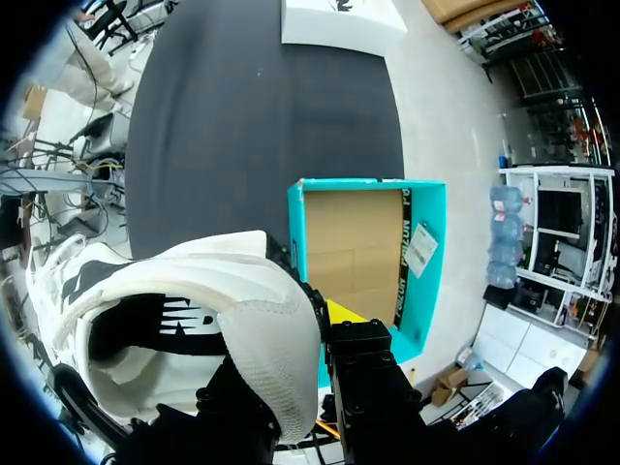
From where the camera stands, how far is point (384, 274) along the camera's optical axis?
19.43 inches

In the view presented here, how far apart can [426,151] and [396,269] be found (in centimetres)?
134.3

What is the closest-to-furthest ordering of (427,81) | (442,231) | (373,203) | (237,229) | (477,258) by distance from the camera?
(442,231) → (237,229) → (373,203) → (427,81) → (477,258)

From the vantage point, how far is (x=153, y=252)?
1.226 ft

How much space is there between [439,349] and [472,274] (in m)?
0.929

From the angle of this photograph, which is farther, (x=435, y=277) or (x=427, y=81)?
(x=427, y=81)

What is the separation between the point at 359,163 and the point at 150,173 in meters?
0.491

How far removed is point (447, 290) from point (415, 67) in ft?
7.040

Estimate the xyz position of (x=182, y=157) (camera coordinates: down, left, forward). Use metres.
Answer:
(-0.155, 0.282, 0.365)

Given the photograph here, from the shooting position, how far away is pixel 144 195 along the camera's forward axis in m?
0.353

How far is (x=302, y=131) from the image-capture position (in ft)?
1.362

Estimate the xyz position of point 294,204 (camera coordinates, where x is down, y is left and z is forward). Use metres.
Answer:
(-0.040, 0.030, 0.342)

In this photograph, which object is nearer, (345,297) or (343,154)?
(343,154)

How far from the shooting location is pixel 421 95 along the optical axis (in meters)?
1.326

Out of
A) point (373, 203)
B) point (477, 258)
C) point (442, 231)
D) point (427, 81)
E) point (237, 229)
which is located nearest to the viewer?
point (442, 231)

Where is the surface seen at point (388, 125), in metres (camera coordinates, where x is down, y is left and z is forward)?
(-0.266, -0.200, 0.456)

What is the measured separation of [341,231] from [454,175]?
165.9 centimetres

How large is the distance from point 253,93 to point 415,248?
0.517 m

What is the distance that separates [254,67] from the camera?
0.368 m

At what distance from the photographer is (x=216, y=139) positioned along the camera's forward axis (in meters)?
0.377

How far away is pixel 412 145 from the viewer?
4.424 ft

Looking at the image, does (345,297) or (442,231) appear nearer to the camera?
(442,231)

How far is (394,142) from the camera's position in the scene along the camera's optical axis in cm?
46.5
